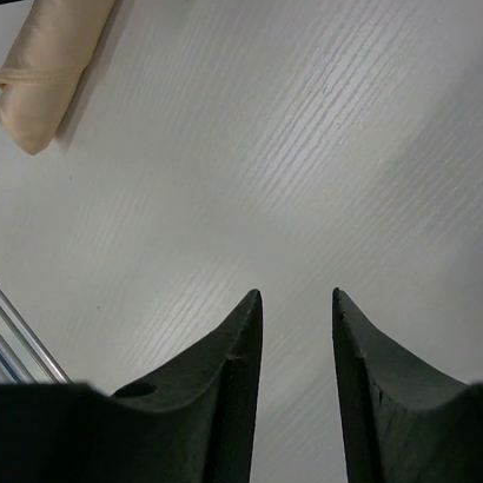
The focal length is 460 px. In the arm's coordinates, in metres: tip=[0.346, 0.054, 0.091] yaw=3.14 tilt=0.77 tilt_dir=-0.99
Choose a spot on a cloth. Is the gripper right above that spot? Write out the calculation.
Cloth: pixel (51, 52)
Spot straight below the gripper: (380, 240)
Gap right in the image ≈ -0.191 m
Gap up in the image ≈ 0.096 m
Image right, in the arm's axes = (cos(yaw), sin(yaw)) = (cos(3.14), sin(3.14)) = (-1.000, 0.002)
Image up, in the arm's axes = (-sin(yaw), cos(yaw)) = (-0.002, -1.000)
Move = gap right × image right + gap up × image up = -0.191 × (-1.000, 0.002) + 0.096 × (-0.002, -1.000) = (0.191, -0.096) m
Target = tip + move = (0.346, 0.054) + (0.191, -0.096) = (0.537, -0.042) m
Distance to move = √(0.191² + (-0.096)²) = 0.214 m
Lined up (within 0.02 m)? 0.214 ≥ 0.02, so no
